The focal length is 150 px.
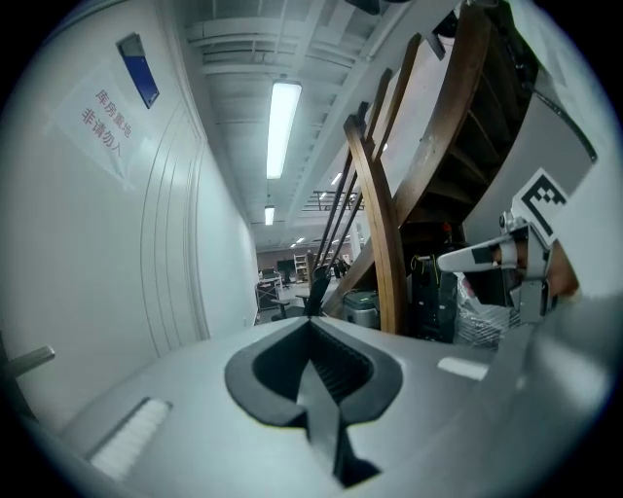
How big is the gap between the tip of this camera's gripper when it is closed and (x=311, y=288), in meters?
1.426

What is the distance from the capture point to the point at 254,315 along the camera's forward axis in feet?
8.738

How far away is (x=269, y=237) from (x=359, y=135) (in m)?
3.424

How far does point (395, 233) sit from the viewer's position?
2.973 feet

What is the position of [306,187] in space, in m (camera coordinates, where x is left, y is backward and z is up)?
(0.051, -2.294, 1.020)

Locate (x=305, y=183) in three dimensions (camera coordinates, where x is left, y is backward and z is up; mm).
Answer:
(63, -2172, 1032)

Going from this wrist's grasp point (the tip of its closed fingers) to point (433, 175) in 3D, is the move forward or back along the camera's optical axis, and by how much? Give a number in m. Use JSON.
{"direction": "forward", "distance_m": 0.521}

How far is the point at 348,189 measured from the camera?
129.0 cm

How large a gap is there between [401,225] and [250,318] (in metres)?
2.448

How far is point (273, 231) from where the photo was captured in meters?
3.980

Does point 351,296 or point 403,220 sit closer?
point 403,220

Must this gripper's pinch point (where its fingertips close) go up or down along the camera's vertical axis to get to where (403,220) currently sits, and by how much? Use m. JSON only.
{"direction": "up", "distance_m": 0.251}

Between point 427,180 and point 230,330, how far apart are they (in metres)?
1.840

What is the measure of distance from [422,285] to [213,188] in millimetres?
2114

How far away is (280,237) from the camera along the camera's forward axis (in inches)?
159.44

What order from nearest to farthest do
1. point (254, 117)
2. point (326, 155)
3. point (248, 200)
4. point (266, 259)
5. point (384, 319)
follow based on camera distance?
point (384, 319), point (254, 117), point (326, 155), point (248, 200), point (266, 259)

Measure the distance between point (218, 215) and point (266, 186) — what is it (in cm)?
143.1

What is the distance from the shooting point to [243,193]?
2492 millimetres

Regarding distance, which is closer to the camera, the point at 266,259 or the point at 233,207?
the point at 233,207

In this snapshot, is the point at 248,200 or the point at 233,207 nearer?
the point at 233,207

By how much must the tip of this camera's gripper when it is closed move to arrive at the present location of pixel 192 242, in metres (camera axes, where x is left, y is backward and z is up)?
(0.651, -0.577, 0.092)

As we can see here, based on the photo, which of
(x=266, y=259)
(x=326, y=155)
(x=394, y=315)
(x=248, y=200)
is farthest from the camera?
(x=266, y=259)

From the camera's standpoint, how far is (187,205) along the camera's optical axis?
0.649 meters

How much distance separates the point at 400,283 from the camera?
87.2cm

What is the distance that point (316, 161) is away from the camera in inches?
65.74

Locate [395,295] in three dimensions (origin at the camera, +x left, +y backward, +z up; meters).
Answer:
(-0.562, -0.856, -0.298)

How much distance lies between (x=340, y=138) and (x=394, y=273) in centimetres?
138.8
